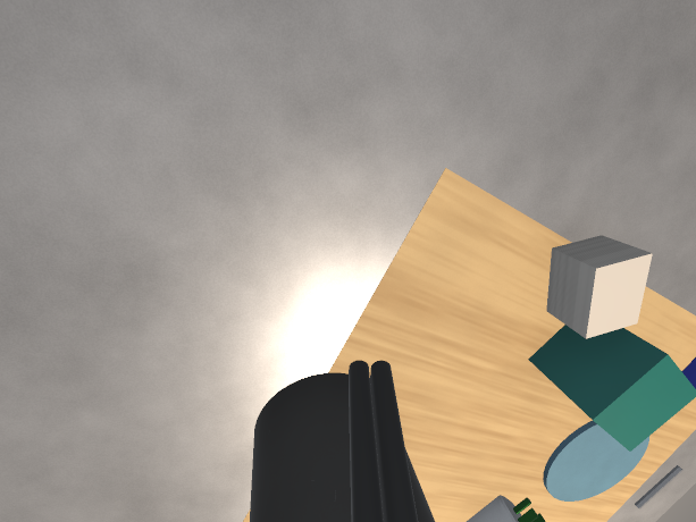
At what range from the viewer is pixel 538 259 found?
0.20 meters

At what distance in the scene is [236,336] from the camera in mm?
177

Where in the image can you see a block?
(597, 285)

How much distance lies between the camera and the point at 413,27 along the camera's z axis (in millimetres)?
139

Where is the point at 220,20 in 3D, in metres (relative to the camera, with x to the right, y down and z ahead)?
(-0.047, -0.089, 0.126)

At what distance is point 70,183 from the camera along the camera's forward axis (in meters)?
0.14

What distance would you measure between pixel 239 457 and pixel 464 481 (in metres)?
0.17

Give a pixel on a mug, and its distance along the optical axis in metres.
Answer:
(309, 460), 0.150 metres

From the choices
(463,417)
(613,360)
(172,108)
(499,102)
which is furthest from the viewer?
(463,417)

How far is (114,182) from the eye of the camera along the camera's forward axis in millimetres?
139

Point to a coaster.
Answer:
(588,463)

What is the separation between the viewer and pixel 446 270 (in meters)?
0.19

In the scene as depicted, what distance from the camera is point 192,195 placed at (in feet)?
0.48

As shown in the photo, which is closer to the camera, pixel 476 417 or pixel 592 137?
pixel 592 137

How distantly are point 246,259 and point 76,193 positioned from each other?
71 mm

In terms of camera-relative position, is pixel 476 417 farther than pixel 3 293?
Yes

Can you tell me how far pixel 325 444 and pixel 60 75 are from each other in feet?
0.59

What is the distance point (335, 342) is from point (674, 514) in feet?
8.91

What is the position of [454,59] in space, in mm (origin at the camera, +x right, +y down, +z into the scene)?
(47, -87, 147)

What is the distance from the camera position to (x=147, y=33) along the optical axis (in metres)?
0.12
